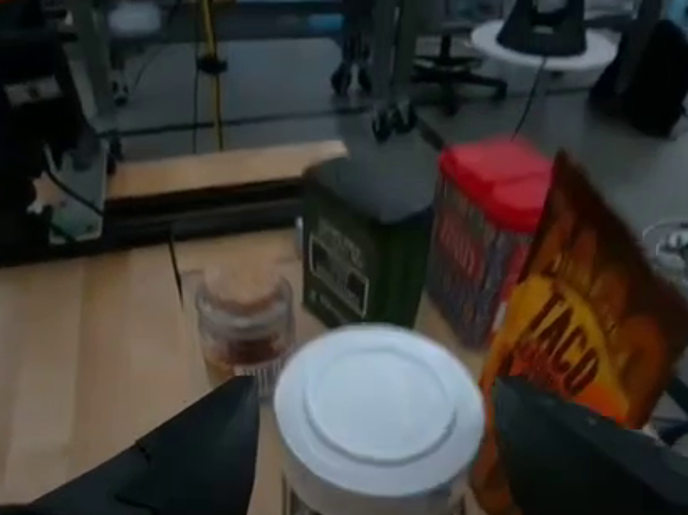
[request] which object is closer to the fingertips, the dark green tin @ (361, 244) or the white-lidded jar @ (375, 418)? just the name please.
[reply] white-lidded jar
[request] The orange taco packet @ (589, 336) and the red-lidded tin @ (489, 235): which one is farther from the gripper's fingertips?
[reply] red-lidded tin
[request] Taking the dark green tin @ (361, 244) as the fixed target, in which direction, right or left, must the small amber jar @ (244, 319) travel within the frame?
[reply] right
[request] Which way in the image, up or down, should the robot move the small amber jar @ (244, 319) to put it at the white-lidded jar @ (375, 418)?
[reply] down
